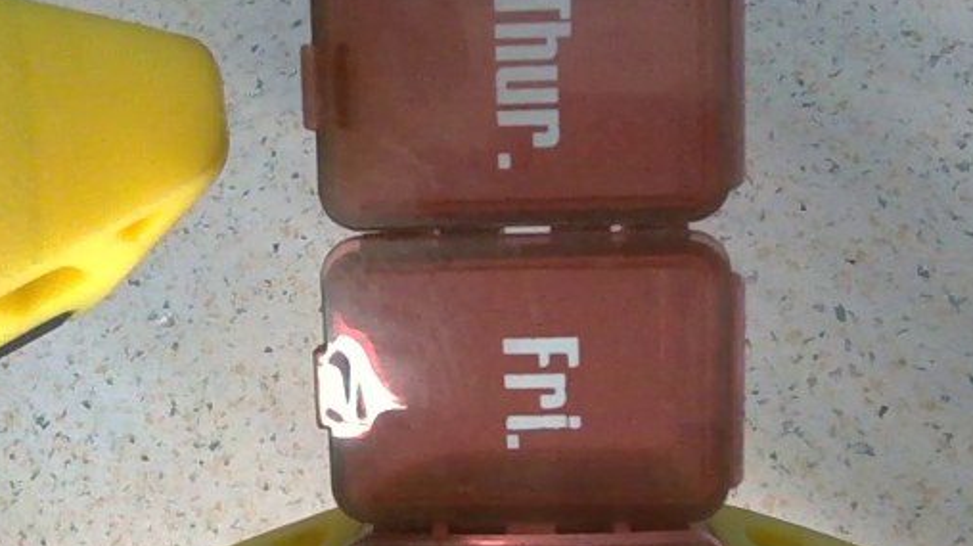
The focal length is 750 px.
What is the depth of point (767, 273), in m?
0.225
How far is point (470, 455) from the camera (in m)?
0.070
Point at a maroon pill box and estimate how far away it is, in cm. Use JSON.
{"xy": [506, 71], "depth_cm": 6.8}
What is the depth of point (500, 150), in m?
0.068
